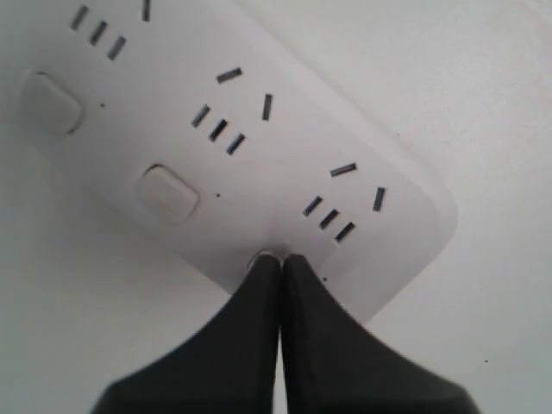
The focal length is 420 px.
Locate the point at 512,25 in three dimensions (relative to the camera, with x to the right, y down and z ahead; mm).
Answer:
(72, -50, 129)

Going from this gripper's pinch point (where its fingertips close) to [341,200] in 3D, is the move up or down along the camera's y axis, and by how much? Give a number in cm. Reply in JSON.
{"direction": "up", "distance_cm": 3.1}

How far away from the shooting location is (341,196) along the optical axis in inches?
4.80

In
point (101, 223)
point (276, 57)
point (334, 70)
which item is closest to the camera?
point (276, 57)

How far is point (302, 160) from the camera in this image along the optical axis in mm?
121

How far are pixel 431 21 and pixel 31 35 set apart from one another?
0.382 feet

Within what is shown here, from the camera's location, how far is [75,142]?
126mm

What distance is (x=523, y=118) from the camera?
13.7cm

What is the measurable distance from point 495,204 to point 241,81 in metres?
0.10

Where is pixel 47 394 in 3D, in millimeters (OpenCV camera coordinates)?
(-98, 88, 184)

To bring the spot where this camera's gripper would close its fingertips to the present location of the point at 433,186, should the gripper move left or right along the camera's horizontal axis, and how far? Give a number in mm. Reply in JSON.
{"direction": "right", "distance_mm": 43}

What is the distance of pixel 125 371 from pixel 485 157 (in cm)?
16.1

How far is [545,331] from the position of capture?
15.9cm

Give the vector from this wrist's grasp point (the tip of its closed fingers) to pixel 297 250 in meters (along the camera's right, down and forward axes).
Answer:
(0.005, -0.016, 0.008)

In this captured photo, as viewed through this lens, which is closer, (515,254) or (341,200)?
(341,200)

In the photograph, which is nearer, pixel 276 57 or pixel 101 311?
pixel 276 57

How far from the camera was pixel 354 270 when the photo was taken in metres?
0.13

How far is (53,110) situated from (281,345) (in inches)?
3.63

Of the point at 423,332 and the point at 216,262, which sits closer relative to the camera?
the point at 216,262

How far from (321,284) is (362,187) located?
0.114ft

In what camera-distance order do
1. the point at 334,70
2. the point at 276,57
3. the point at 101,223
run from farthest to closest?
1. the point at 101,223
2. the point at 334,70
3. the point at 276,57

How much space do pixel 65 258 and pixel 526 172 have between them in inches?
6.56

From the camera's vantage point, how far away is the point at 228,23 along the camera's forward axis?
115 mm

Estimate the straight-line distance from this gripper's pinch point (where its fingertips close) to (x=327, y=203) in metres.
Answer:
0.03

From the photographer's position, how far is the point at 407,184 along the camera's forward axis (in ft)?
0.39

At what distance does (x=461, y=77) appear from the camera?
13.4 centimetres

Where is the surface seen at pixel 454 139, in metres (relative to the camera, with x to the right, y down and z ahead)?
(0.058, -0.017, 0.140)
